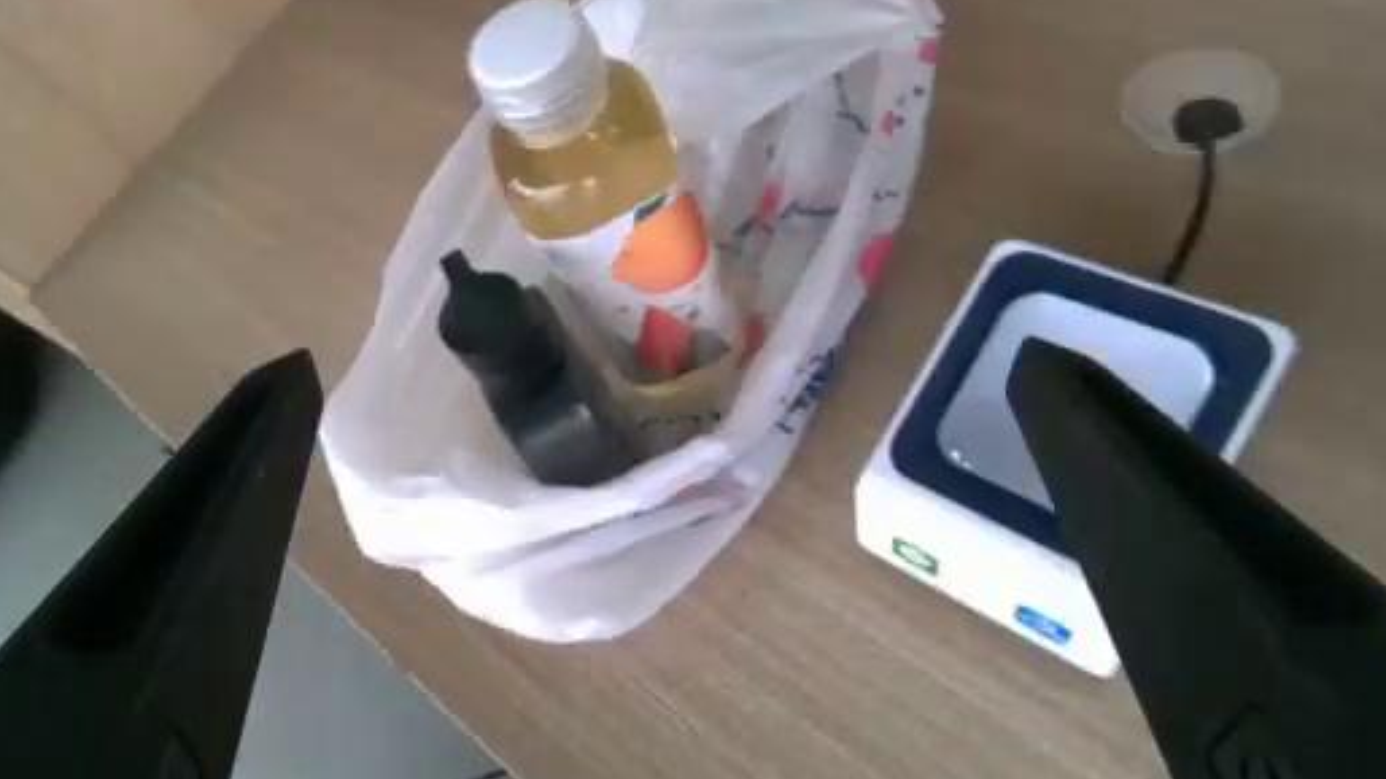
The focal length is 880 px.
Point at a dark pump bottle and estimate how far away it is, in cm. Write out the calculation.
Location: (502, 338)
Opposite edges: (486, 396), (565, 344)
Apparent size = √((565 − 486)² + (396 − 344)²) = 95 px
Actual size ≈ 3.5 cm
Depth = focal length × actual size ÷ apparent size = 880 × 3.5 ÷ 95 = 32.4 cm
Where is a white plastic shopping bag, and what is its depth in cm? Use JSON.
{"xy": [772, 30], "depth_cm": 39.4}
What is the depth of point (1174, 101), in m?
0.41
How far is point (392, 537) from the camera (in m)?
0.35
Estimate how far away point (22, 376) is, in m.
1.58
